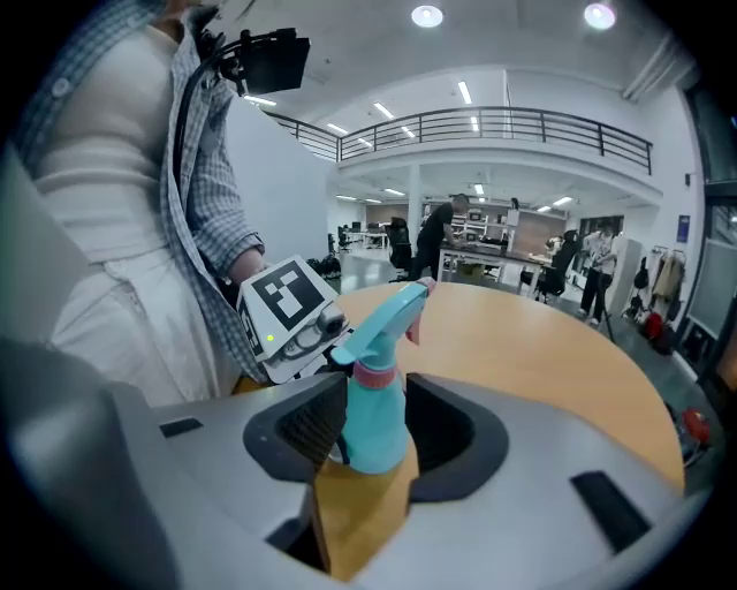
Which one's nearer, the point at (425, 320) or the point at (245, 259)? Closer: the point at (245, 259)
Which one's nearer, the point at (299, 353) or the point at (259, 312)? Closer: the point at (259, 312)
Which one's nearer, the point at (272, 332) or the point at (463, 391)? Closer: the point at (463, 391)
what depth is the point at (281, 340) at I'd estimate 121 mm.
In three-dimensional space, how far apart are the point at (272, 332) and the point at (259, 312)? They're about 18 mm apart.
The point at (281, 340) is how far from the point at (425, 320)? Best guess: 390 mm.
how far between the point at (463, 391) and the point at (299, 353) The distance is about 131 mm.
